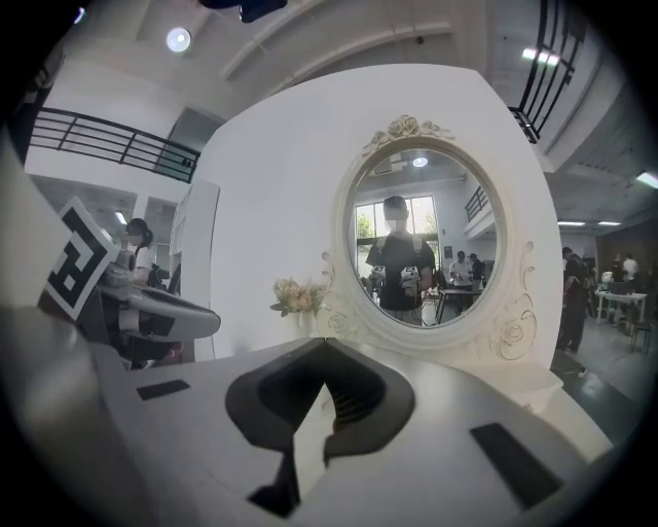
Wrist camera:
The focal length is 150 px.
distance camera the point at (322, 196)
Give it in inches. 21.7 in.
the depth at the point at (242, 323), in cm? 80.7 cm.
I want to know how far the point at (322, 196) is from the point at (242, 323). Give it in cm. 82.0 cm.
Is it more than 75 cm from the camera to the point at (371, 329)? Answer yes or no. No.
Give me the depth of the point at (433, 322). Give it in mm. 360 mm.
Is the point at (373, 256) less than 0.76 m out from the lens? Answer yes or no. Yes.
